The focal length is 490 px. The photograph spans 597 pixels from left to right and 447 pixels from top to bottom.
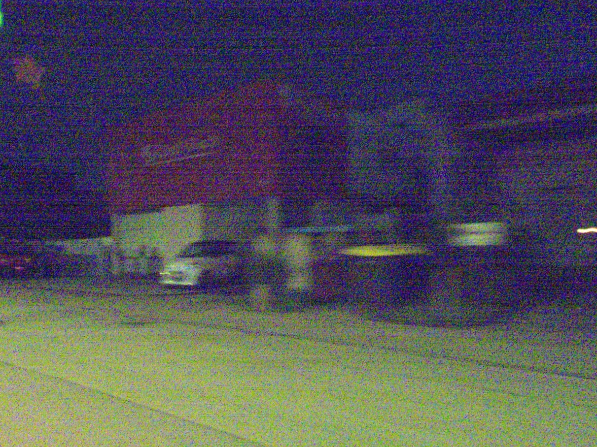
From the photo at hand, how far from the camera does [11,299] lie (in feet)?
44.2

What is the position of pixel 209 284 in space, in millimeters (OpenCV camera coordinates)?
(-2782, 1851, 15112)

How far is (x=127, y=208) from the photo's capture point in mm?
22219

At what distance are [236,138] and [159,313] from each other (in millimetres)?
9631

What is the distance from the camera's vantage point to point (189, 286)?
15.8 m

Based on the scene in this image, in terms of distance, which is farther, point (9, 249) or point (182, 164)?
point (9, 249)

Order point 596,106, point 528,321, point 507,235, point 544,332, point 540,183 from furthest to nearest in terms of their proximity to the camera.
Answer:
1. point 540,183
2. point 596,106
3. point 507,235
4. point 528,321
5. point 544,332

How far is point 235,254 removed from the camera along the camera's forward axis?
16.3m

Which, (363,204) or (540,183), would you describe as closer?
(540,183)

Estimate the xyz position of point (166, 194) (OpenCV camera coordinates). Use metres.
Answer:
(-5.70, -1.25, 20.73)

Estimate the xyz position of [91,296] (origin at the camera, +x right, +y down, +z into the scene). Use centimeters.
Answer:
(-603, 208, 1368)

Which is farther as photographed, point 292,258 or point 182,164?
point 182,164

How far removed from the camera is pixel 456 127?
15.4 m

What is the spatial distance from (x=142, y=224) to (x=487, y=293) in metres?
15.8

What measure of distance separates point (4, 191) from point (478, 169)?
48.4m

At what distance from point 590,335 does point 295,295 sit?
518cm

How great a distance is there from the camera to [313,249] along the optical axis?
1114cm

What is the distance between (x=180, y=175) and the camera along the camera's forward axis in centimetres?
2026

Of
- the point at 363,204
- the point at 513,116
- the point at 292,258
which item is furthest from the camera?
the point at 363,204

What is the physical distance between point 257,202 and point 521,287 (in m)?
9.60

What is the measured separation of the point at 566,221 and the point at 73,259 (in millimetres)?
22519

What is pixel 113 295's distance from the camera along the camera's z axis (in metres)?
14.3

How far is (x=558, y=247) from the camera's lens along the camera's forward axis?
59.2 feet
